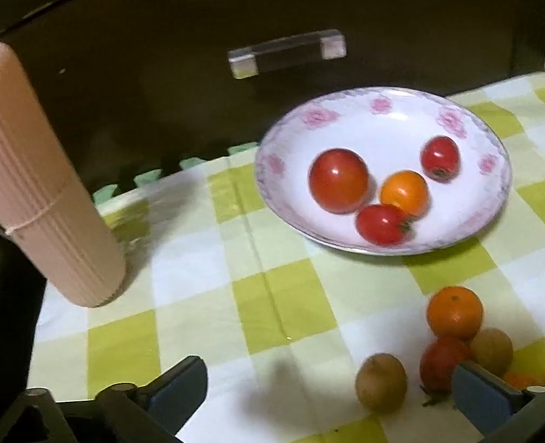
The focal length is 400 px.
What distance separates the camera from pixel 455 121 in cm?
30.7

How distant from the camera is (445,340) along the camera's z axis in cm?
19.2

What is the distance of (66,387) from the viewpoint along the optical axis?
0.766ft

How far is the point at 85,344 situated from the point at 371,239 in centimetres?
21.0

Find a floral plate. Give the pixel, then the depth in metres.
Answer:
[469,122], 0.296 metres

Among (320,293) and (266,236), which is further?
(266,236)

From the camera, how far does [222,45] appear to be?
311 mm

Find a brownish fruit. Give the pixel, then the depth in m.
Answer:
(381,382), 0.182 m

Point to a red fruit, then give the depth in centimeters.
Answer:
(442, 363), 18.3 centimeters

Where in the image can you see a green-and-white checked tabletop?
(236, 285)

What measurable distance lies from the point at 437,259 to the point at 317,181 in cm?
9.6

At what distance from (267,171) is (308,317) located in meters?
0.112

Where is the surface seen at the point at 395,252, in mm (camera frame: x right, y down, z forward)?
(70, 17, 222)

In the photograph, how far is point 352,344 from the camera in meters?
0.223

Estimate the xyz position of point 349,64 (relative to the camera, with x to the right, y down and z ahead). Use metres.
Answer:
(0.064, -0.141, 0.337)

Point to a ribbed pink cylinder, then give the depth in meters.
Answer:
[25, 176], 0.196 meters

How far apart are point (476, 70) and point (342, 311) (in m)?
0.286

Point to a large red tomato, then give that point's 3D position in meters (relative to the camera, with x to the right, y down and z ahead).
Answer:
(339, 180), at (0.044, -0.027, 0.264)

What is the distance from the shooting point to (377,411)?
0.629 feet

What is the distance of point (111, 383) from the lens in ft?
0.763

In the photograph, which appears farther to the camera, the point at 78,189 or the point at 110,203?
the point at 110,203

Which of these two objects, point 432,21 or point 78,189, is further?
point 432,21

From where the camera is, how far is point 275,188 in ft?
0.947
